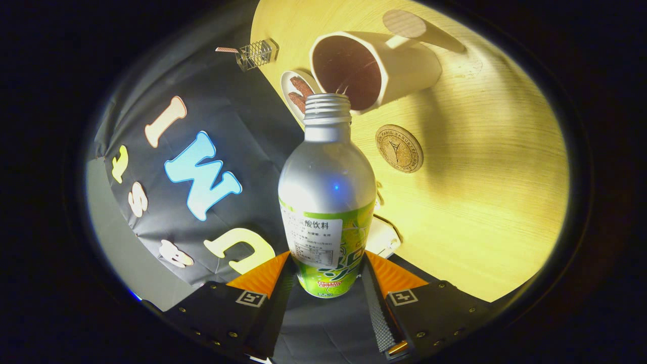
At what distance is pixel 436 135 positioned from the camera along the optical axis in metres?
0.18

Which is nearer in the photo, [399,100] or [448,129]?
[448,129]

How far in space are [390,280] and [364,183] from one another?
0.08m

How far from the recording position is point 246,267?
655 millimetres

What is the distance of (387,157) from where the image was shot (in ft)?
1.05

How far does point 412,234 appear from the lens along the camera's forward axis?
0.43 metres

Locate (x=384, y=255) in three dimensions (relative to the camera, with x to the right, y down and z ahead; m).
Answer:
(0.156, 0.213, 0.406)

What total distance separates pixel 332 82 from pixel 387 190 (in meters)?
0.34

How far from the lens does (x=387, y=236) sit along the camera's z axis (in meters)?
0.41

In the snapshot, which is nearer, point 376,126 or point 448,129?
point 448,129

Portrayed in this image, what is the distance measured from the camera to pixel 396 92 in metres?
0.09

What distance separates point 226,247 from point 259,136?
1.917 ft

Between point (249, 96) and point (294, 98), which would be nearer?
point (294, 98)

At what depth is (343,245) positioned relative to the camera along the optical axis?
9.2 centimetres

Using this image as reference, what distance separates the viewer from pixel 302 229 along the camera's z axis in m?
0.09

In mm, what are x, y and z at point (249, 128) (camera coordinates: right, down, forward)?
(-311, -272, 557)

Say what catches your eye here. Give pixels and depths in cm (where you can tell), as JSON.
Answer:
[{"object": "white mug", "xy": [374, 68]}, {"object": "silver bottle", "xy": [327, 192], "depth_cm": 7.8}, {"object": "round cork coaster", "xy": [399, 148], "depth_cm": 26.5}, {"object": "clear wire-like holder", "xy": [257, 54]}, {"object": "small white dish", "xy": [289, 88], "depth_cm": 36.3}, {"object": "light wooden table", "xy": [480, 202]}]

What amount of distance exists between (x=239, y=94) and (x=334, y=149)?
2.317 ft
